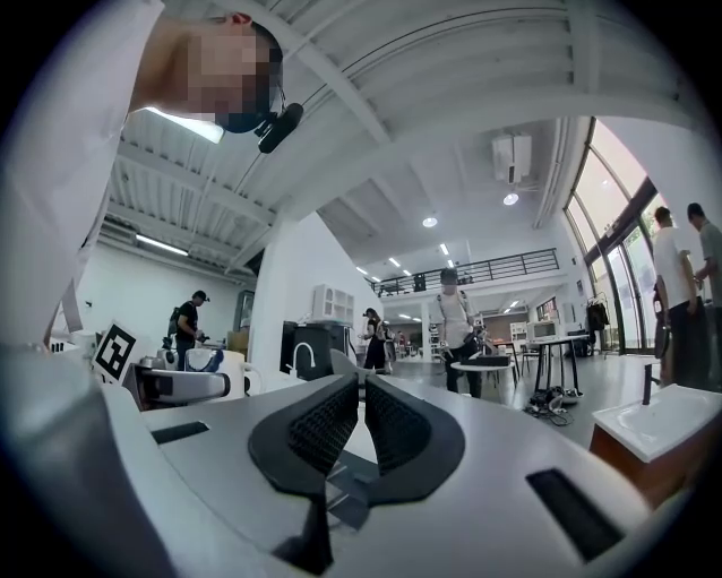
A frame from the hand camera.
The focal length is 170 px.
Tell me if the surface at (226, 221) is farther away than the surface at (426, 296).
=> no
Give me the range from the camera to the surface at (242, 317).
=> roughly 2.87 metres
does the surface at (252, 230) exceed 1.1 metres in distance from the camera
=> yes
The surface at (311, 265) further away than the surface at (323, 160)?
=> yes
